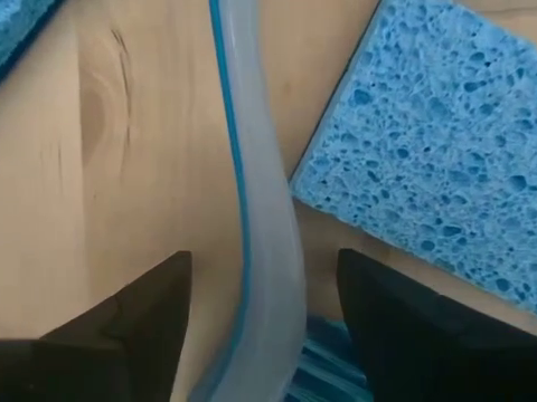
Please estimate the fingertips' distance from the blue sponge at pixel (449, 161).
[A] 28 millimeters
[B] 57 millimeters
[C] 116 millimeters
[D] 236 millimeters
[B] 57 millimeters
